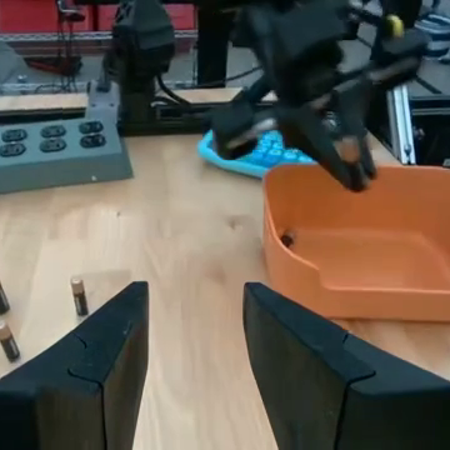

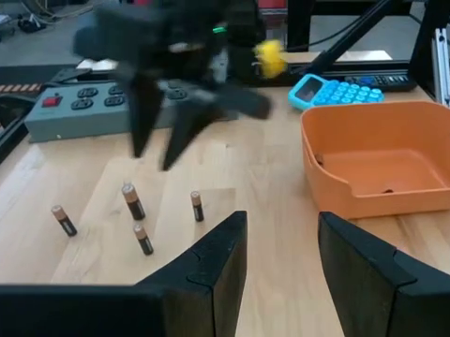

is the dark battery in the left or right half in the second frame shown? Left.
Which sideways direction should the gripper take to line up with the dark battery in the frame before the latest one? Left.
